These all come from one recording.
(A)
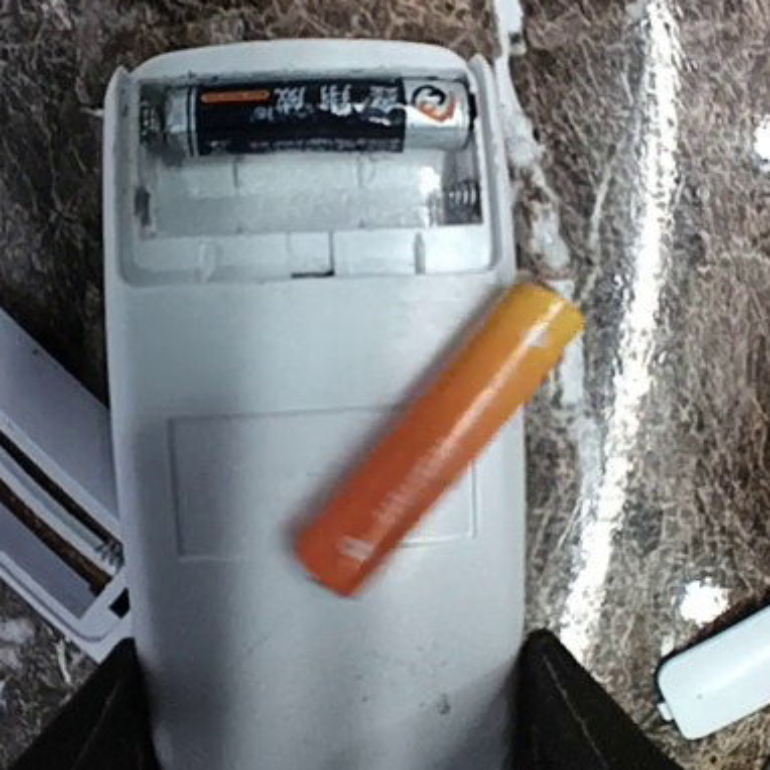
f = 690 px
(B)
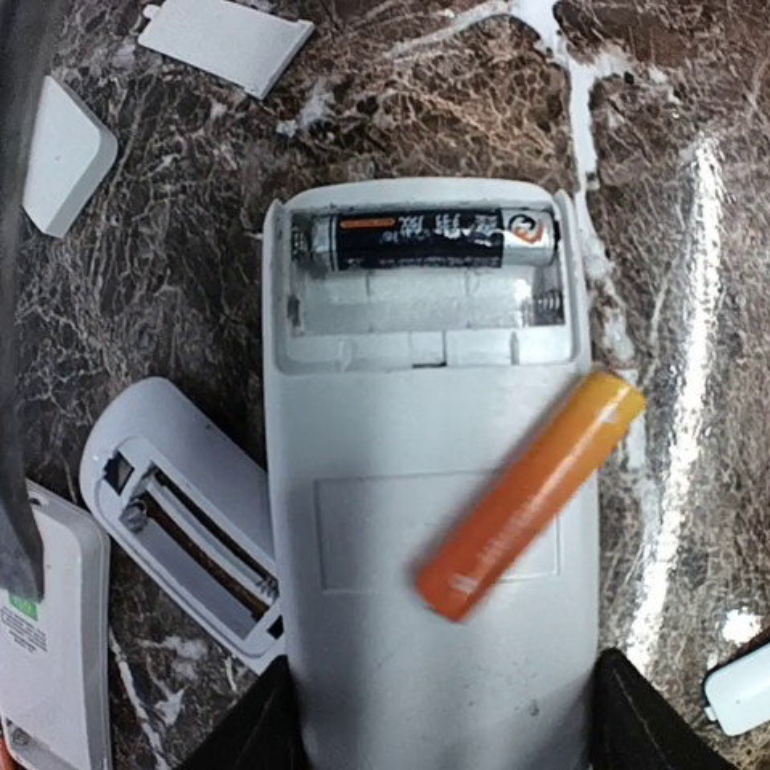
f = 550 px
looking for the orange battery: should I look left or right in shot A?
right
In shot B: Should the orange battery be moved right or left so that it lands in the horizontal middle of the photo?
left
